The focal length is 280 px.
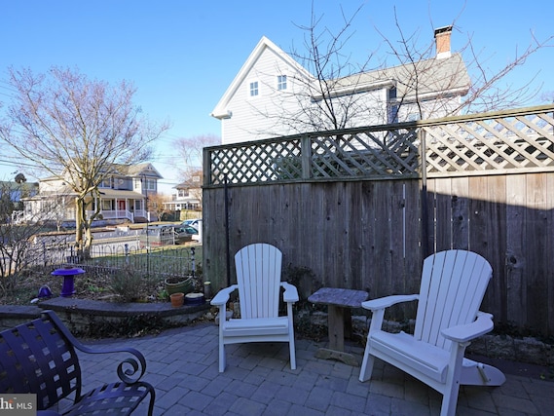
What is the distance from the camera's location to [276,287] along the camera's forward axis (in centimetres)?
295

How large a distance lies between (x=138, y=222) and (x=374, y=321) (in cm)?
2837

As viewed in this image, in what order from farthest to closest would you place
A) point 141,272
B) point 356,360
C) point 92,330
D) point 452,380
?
point 141,272, point 92,330, point 356,360, point 452,380

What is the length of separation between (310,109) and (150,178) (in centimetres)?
2711

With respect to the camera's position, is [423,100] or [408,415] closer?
[408,415]

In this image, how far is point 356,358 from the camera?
101 inches

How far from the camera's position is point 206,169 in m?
4.10

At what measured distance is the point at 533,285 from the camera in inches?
100

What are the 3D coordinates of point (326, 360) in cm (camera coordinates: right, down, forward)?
(45, 139, 257)

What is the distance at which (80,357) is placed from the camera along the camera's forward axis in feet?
9.50

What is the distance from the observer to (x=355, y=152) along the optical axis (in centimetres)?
327

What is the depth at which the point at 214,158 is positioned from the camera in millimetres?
4067

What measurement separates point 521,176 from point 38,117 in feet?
34.2

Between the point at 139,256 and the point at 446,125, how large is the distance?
554 cm

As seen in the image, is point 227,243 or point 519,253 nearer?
point 519,253

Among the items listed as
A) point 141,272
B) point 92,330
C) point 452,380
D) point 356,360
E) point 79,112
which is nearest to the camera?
point 452,380

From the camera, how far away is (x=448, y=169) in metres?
2.88

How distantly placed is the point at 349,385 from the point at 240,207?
2411mm

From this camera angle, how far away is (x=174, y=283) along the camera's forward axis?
3.87 meters

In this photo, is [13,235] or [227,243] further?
[13,235]

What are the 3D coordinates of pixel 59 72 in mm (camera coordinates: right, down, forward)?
(-6114, -3815, 8049)

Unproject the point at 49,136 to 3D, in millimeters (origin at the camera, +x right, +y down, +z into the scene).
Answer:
(-6262, -1955, 7859)

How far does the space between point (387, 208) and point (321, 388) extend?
6.08 ft
